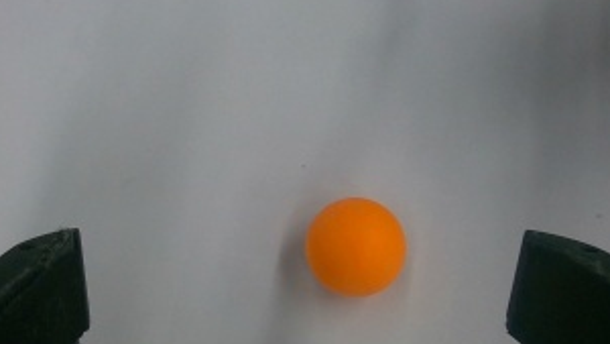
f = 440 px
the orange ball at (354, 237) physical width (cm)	4
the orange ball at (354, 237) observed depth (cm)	16
